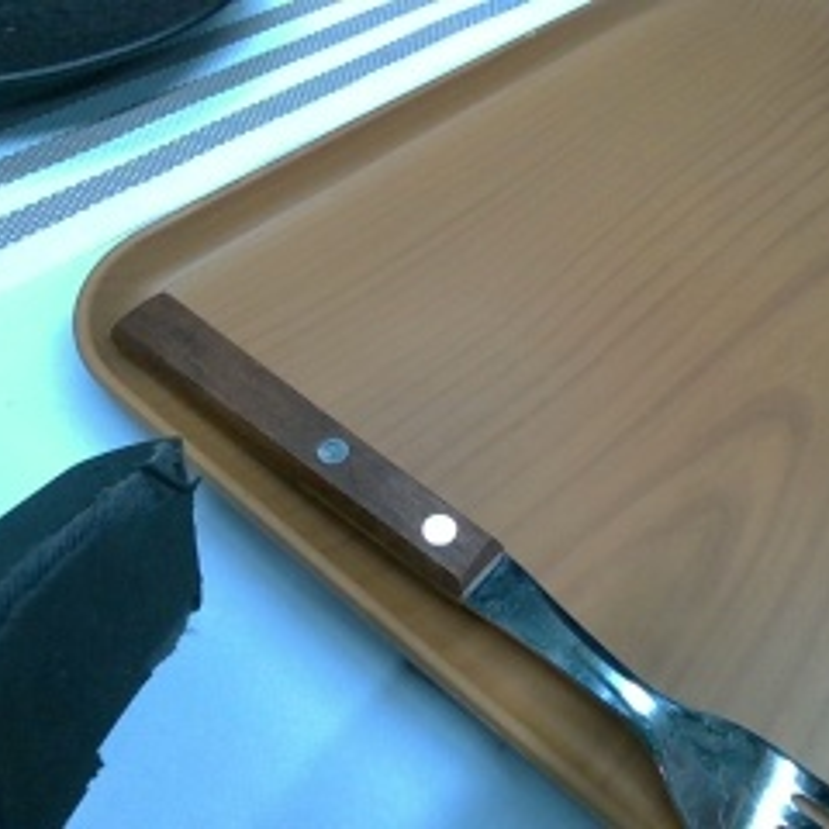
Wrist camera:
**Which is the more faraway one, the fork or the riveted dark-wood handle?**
the riveted dark-wood handle

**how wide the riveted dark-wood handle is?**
1.5 centimeters

